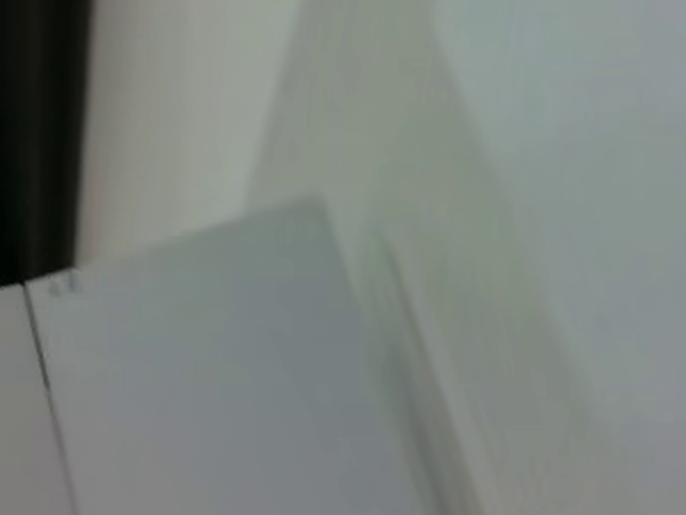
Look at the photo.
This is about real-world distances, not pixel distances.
straight-line distance pixel column 675, row 78 to pixel column 657, row 506 ... 13.0 in
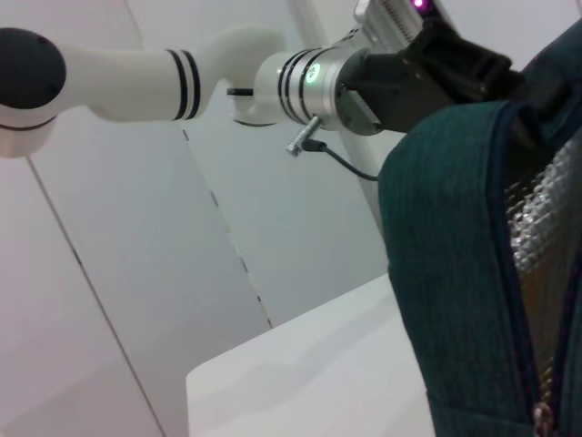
straight-line distance pixel column 128, row 298 to pixel column 35, row 201 ... 12.4 in
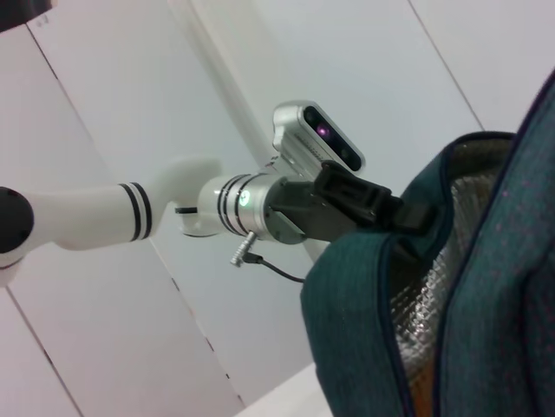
straight-line distance pixel column 228, row 214 to pixel column 400, row 119 ... 18.1 in
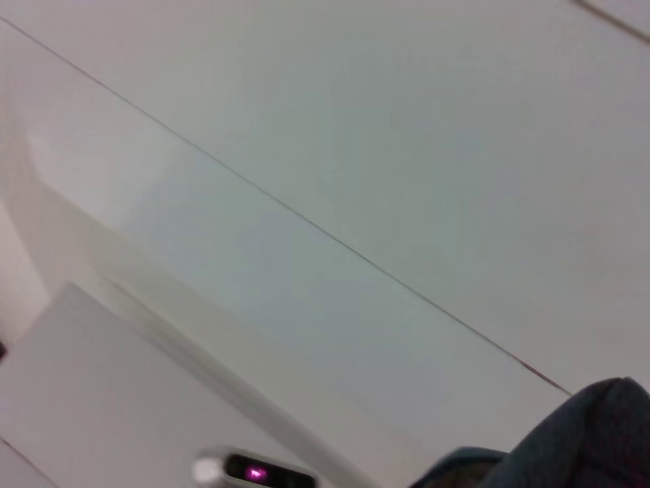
straight-line distance pixel column 126, row 451 to pixel column 444, row 227 ... 41.3 in
